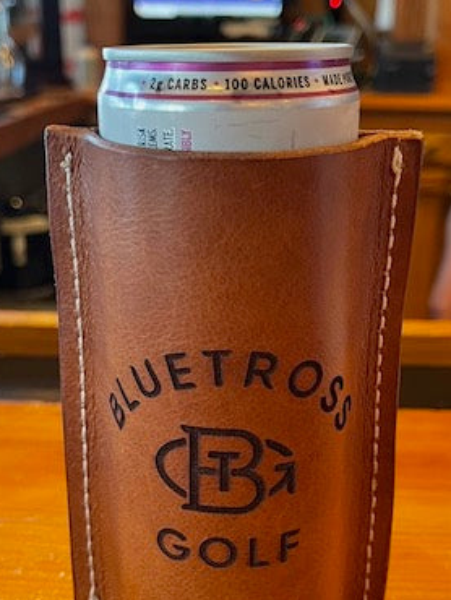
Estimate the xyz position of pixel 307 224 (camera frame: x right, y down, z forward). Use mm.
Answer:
(30, -28, 321)

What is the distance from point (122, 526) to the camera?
1.22 feet

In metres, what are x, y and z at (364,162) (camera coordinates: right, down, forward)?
(0.05, -0.05, 0.34)

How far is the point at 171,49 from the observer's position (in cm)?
31

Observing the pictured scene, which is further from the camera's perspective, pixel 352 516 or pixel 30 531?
pixel 30 531

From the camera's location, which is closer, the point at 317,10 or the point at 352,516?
the point at 352,516

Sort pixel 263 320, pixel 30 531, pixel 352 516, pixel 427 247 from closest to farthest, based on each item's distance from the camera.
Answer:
pixel 263 320, pixel 352 516, pixel 30 531, pixel 427 247

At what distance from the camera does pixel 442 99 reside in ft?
7.31

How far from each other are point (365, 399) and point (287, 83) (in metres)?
0.14

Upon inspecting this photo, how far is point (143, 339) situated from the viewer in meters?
0.34

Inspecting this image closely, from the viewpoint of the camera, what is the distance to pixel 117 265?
1.10 feet

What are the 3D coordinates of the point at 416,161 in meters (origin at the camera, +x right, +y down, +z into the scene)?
(0.08, -0.06, 0.35)

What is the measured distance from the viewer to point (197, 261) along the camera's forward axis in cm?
32

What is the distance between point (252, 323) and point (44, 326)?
0.37 metres

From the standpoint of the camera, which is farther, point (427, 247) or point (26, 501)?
point (427, 247)

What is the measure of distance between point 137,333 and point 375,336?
0.33ft

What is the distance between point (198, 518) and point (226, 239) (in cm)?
11

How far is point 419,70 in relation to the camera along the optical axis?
7.42 feet

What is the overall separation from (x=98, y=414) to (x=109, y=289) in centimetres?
6

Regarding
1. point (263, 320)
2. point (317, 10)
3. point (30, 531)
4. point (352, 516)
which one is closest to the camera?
point (263, 320)

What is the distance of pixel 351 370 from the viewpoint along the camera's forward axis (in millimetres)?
358

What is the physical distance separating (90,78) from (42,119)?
0.49m

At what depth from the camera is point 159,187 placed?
0.32 m
